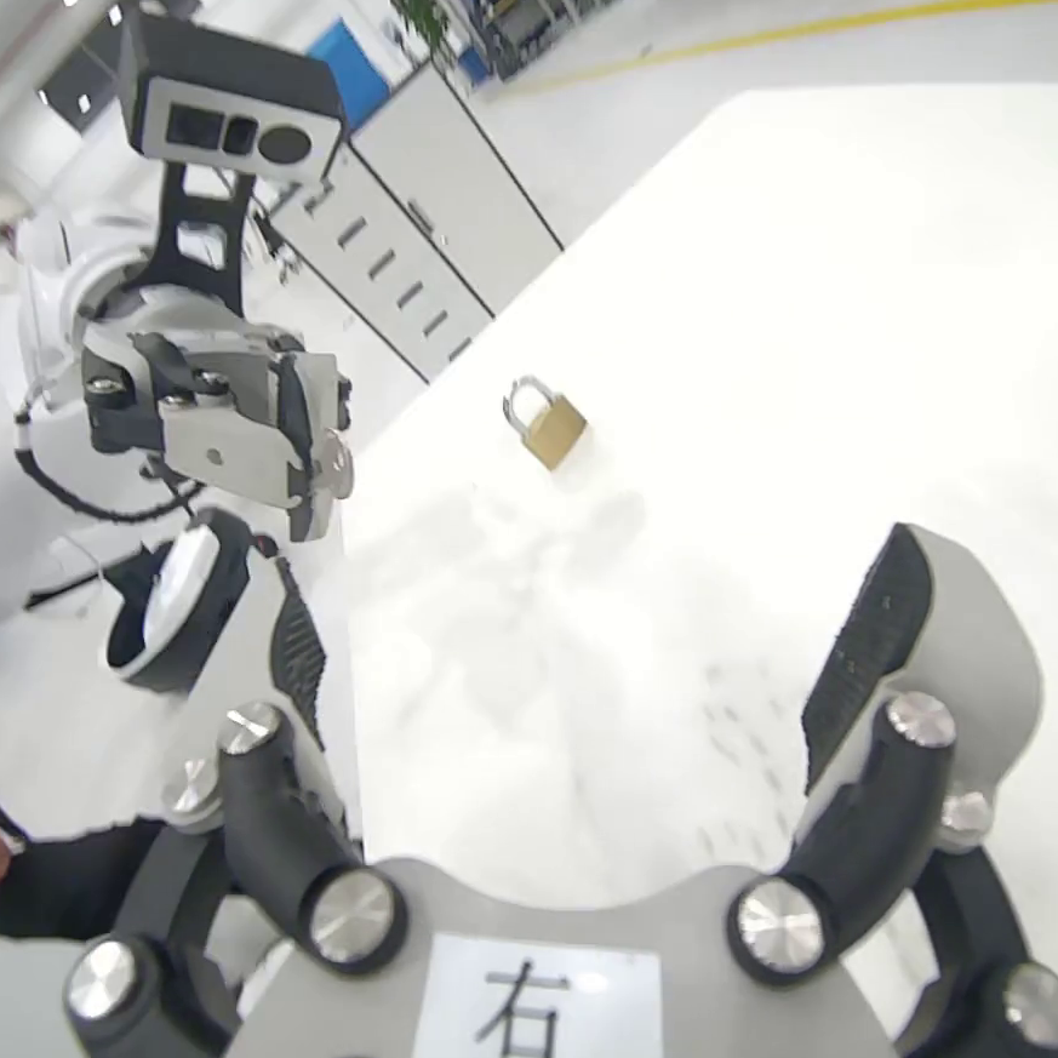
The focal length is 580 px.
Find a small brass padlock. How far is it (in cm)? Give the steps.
Location: (555, 428)
Edges: (522, 438), (564, 396)
Apparent span = sqrt((564 - 522)^2 + (438 - 396)^2) = 59 px
Actual span: about 4.1 cm
Depth = focal length * actual span / apparent span = 580 * 4.1 / 59 = 40.3 cm
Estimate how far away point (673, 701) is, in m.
0.247
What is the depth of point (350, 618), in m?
0.474
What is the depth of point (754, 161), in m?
0.473
